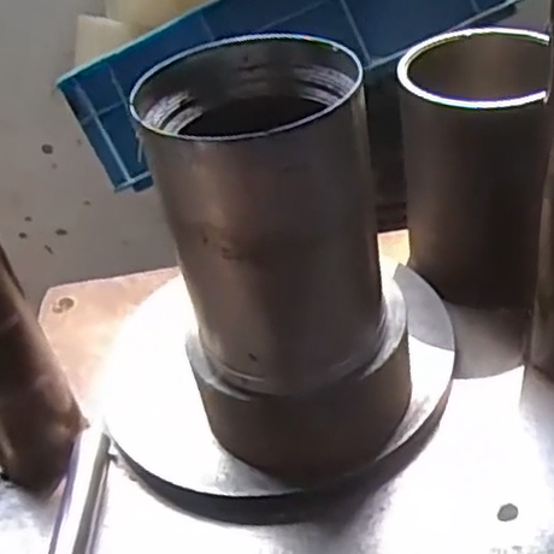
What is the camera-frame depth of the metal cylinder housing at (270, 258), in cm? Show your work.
Edge pixels: (236, 36), (318, 479)
True span across the view ≈ 27.7 cm
Span in pixels = √((318 - 236)² + (479 - 36)²) = 451 px
Focal length ≈ 780 px
Depth = focal length · true span / span in pixels = 780 · 27.7 / 451 = 47.9 cm
